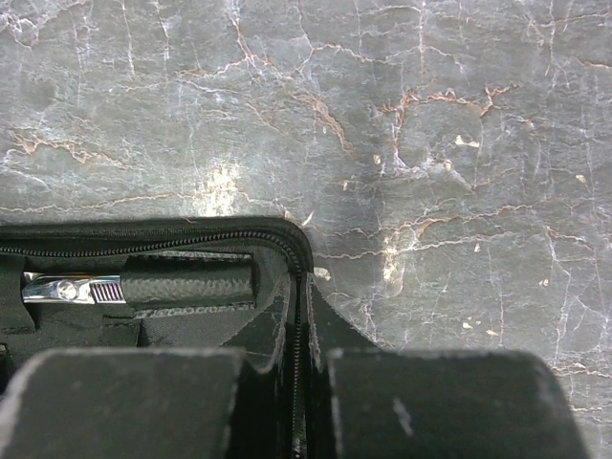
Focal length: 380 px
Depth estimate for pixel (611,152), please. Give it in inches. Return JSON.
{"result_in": 5.4}

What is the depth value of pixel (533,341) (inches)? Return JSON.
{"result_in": 6.0}

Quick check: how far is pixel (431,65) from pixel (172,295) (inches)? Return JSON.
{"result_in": 5.3}

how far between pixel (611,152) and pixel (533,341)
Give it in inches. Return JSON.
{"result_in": 3.1}

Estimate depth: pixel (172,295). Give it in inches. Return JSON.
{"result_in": 6.0}

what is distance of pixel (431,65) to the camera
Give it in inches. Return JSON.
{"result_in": 5.4}

